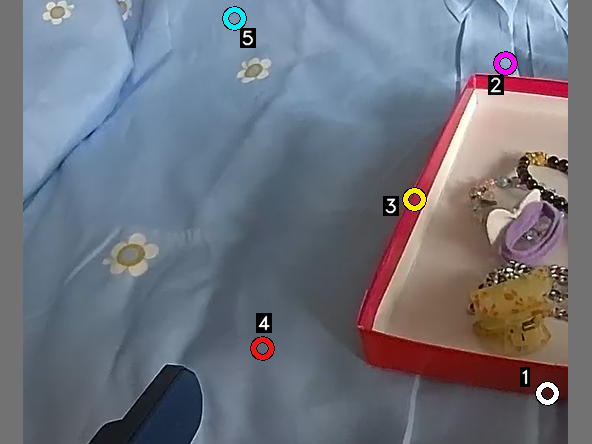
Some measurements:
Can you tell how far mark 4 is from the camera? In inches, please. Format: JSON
{"estimate_in": 10.2}
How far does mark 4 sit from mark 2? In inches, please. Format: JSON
{"estimate_in": 15.5}
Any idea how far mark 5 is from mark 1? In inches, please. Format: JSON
{"estimate_in": 23.5}
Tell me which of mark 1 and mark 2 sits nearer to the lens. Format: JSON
{"estimate": "mark 1"}
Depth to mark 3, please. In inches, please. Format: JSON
{"estimate_in": 10.4}
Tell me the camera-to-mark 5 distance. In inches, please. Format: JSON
{"estimate_in": 24.2}
